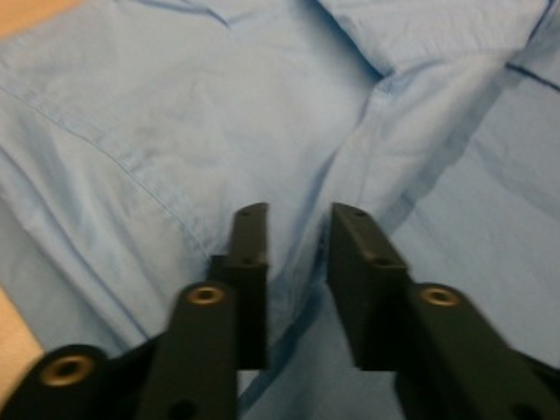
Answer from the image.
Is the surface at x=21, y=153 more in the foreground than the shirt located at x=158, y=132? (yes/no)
Yes.
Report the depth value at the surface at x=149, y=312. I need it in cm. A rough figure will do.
I'd say 9 centimetres.
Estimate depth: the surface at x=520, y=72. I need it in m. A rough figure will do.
Approximately 0.16 metres.
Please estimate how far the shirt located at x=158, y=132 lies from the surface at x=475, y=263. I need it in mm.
Around 108 millimetres.
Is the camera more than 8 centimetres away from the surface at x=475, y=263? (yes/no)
Yes.
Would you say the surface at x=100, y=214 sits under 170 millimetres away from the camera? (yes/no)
Yes.
